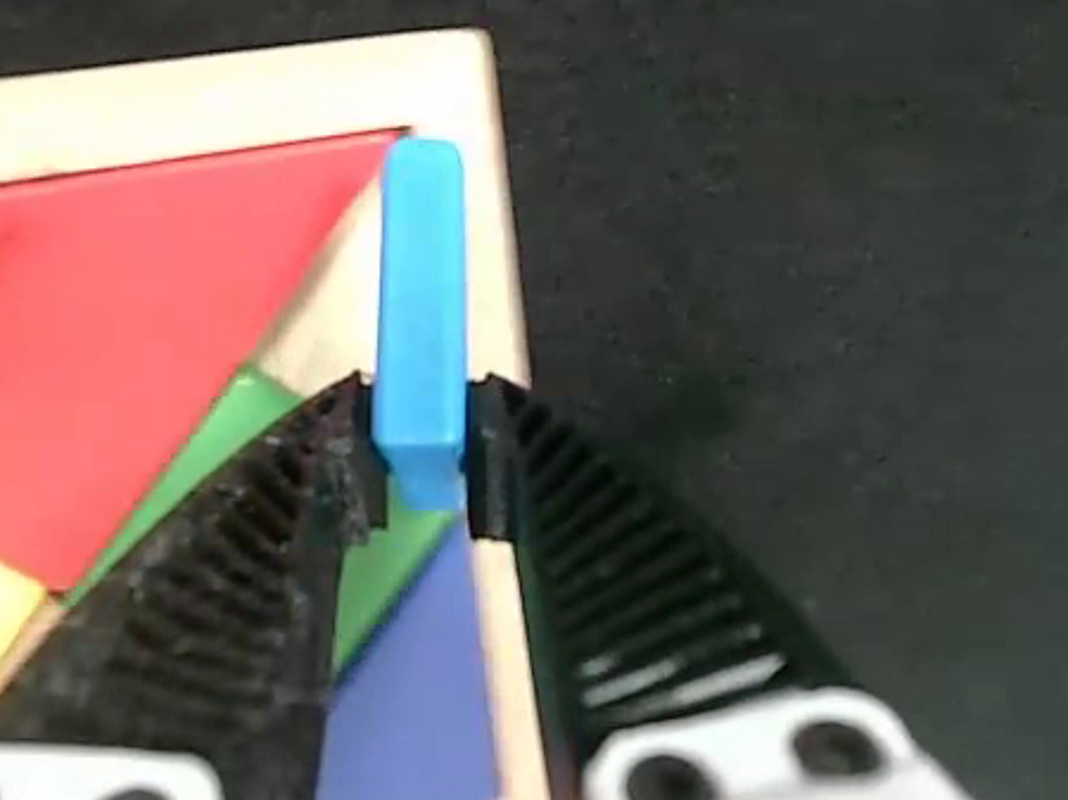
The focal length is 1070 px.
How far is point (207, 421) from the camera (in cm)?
13.7
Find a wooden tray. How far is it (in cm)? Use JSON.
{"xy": [110, 93], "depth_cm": 12.7}
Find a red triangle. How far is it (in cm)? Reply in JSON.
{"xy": [15, 319], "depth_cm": 12.6}
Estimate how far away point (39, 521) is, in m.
0.132
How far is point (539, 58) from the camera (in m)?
0.153
